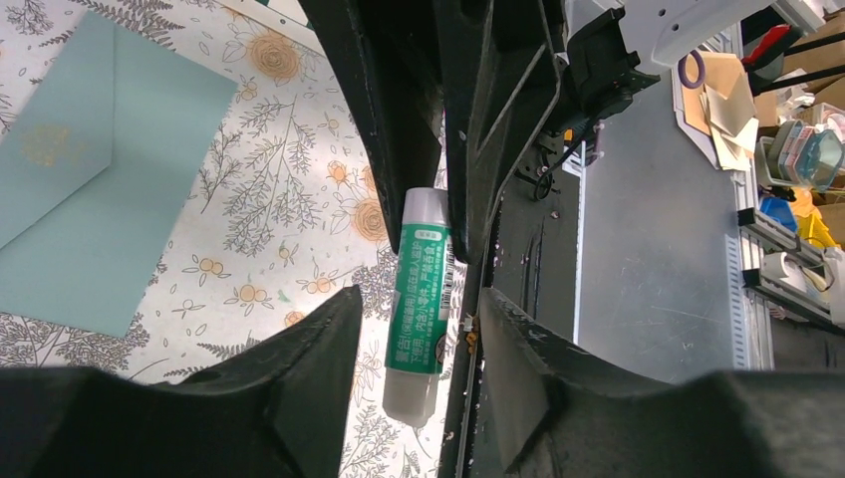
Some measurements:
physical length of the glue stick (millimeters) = 76
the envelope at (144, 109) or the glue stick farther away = envelope
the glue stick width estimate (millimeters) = 18
